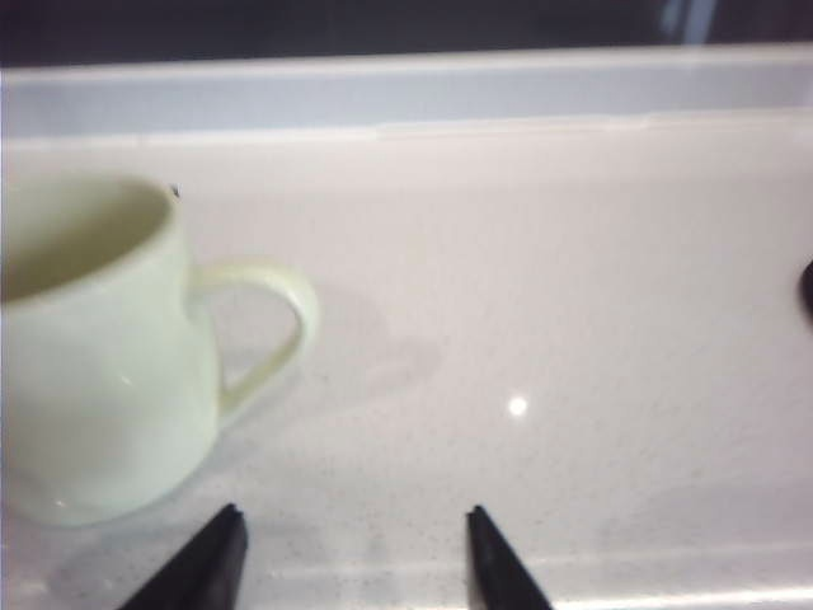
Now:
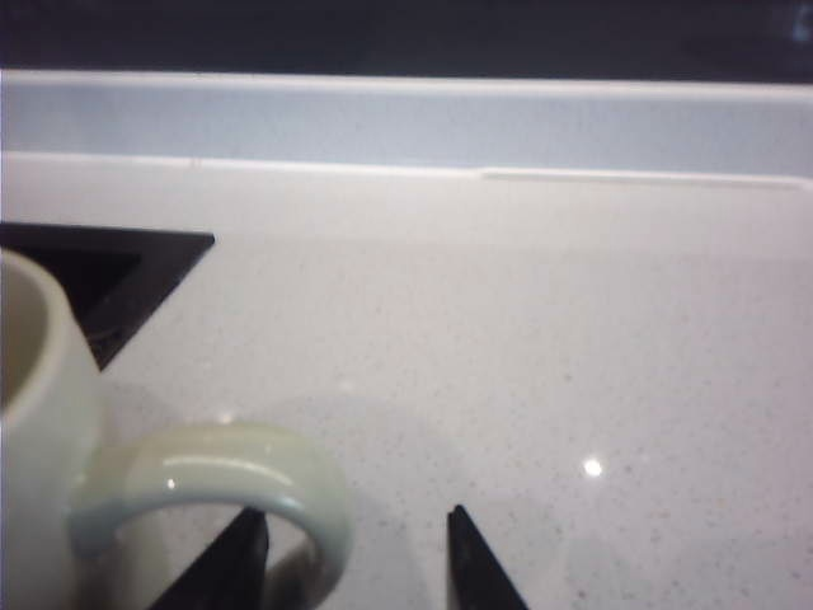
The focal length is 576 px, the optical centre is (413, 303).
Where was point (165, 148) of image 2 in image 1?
[116, 130]
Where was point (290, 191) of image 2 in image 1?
[227, 156]
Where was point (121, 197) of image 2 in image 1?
[88, 171]
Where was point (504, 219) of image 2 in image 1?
[395, 163]
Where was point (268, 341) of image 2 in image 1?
[233, 252]
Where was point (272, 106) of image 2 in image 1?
[204, 89]
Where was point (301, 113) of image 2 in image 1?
[228, 94]
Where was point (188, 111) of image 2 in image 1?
[133, 98]
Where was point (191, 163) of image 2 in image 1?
[139, 141]
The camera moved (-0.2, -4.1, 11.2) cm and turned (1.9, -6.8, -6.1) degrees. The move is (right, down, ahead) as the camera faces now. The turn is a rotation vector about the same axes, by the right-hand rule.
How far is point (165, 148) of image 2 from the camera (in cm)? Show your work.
Same point in image 1: (116, 130)
Lens distortion: small
Without the rotation = (116, 130) rotated by (-1.9, 6.8, 6.1) degrees = (218, 133)
Parallax in x = 218 - 165 = 53 px
Pixels from centre = 218 - 413 = -195 px
Depth = (focal length * move right - pixels from centre * move ahead) / parallax = (576 * (-0.2) - (-195) * 11.2) / 53 = (-115.2 - (-2184)) / 53 = 2068.8 / 53 = 39.0 cm
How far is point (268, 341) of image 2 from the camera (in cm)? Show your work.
Same point in image 1: (233, 252)
Lens distortion: small
Without the rotation = (233, 252) rotated by (-1.9, 6.8, 6.1) degrees = (311, 258)
Parallax in y = 258 - 341 = -83 px
Pixels from centre = 258 - 303 = -45 px
Depth = (focal length * move down - pixels from centre * move ahead) / parallax = (576 * (-4.1) - (-45) * 11.2) / (-83) = (-2361.6 - (-504)) / (-83) = -1857.6 / (-83) = 22.4 cm
